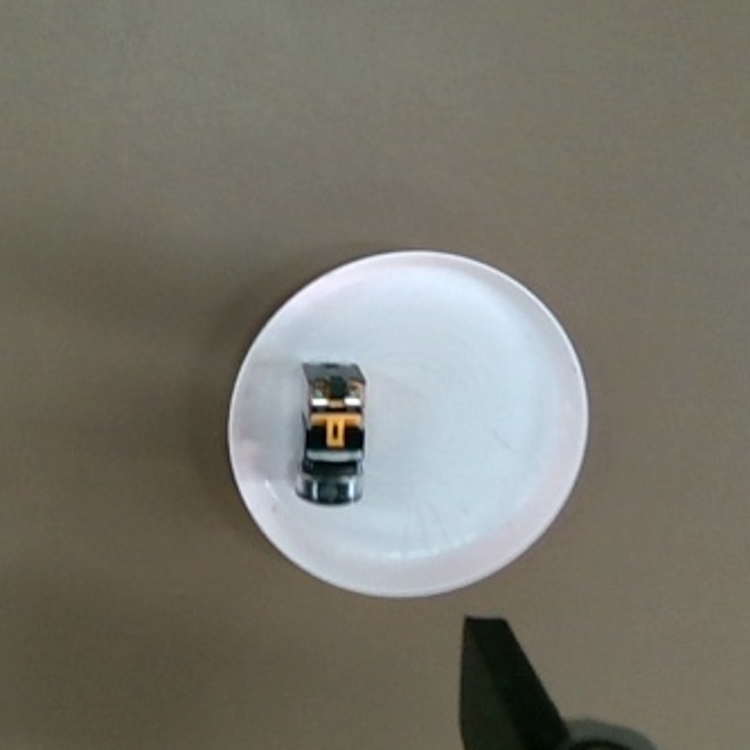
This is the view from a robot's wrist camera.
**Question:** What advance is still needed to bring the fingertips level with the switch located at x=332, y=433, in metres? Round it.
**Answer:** 0.26 metres

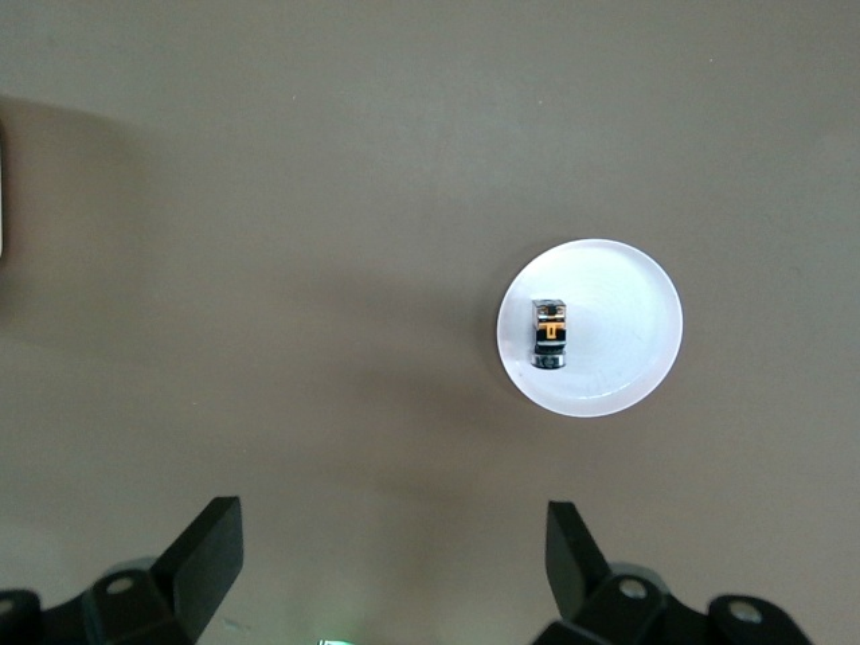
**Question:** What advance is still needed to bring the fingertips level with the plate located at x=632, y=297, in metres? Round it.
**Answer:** 0.37 metres

